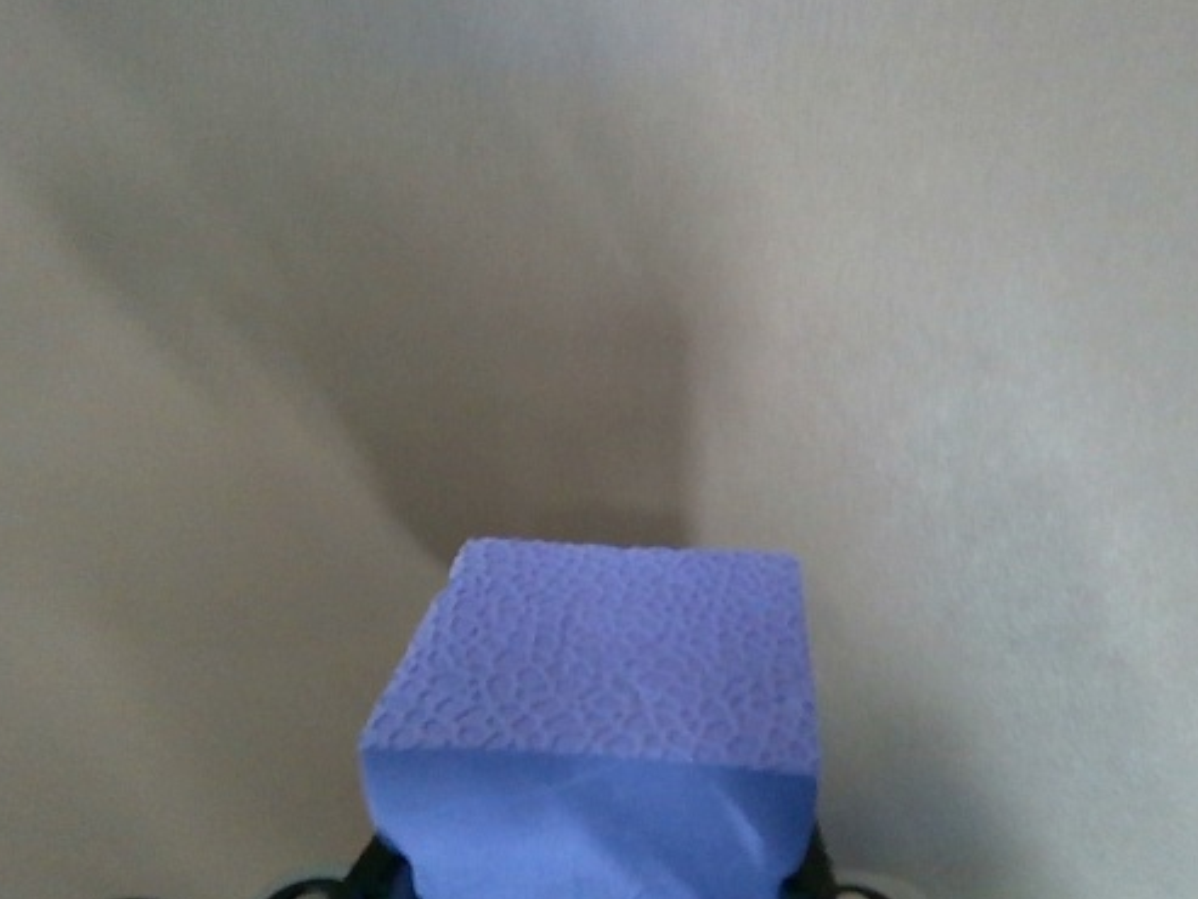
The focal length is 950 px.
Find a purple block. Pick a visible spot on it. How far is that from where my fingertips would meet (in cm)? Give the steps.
Where the fingertips would meet: pixel (609, 852), depth ≈ 16.4 cm
Purple block: pixel (589, 747), depth ≈ 11.7 cm
Ahead = object depth - fingertip depth = 11.7 - 16.4 = -4.7 cm
Right of the fingertips ≈ 0.0 cm
Down from the fingertips ≈ -3.1 cm
Total distance = √(ahead² + right² + down²) = √((-4.7)² + 0.0² + (-3.1)²) = 5.6 cm
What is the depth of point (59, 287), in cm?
21.2
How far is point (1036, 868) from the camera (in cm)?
26.6
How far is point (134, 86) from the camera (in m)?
0.193
